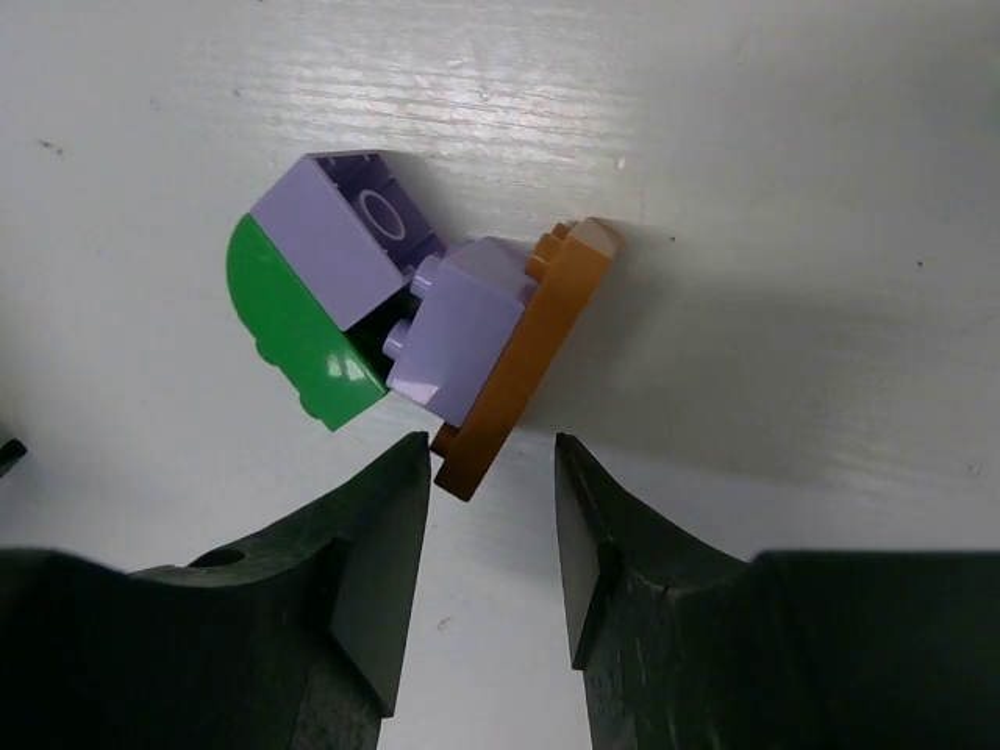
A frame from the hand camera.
To grasp the lilac brick at (x=477, y=289), the gripper must open about 1.9 cm.
Tip to tip, the lilac brick at (x=477, y=289) measures about 4.0 cm.
In this image, the depth of the orange lego is roughly 11.3 cm.
The lilac brick at (x=477, y=289) has a depth from the camera of 11.9 cm.
